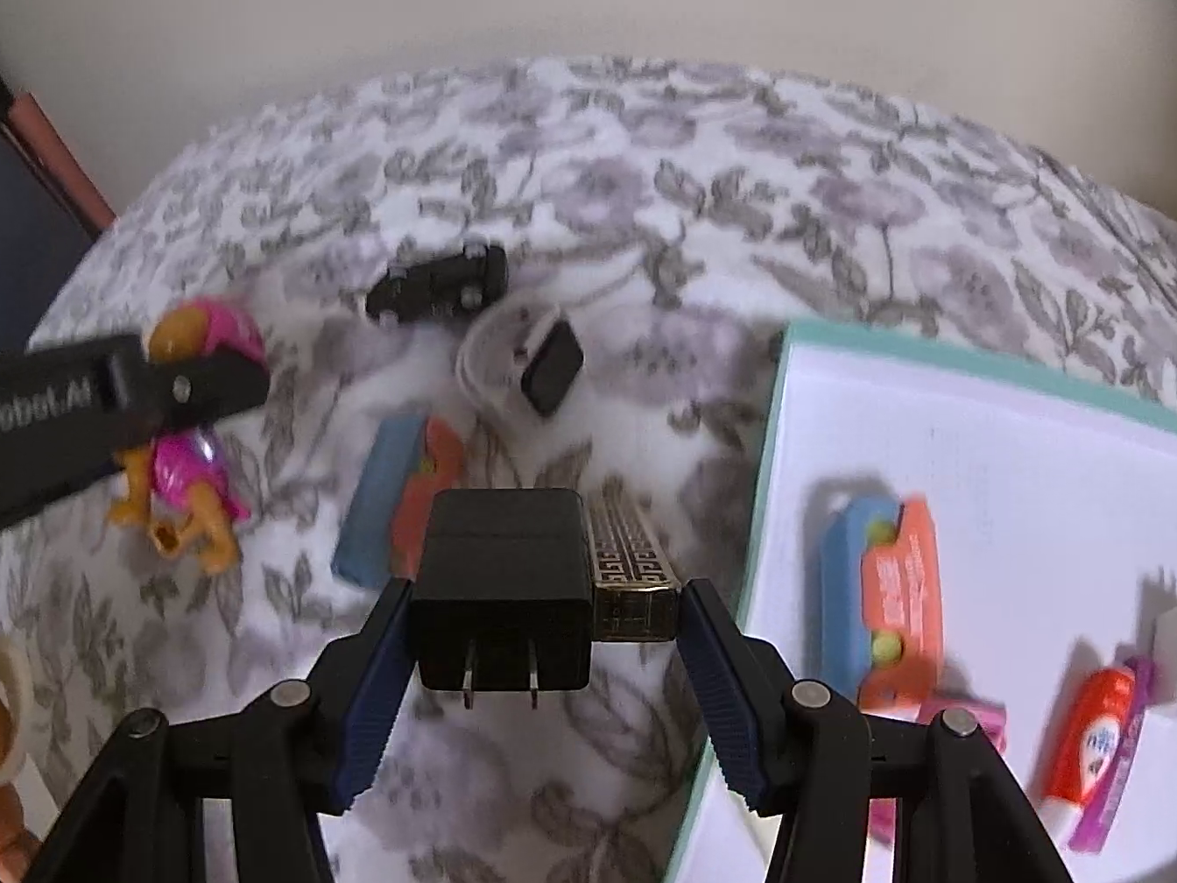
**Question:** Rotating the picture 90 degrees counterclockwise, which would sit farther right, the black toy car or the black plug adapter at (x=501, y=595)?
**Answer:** the black plug adapter

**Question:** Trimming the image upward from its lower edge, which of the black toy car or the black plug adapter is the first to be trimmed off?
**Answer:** the black plug adapter

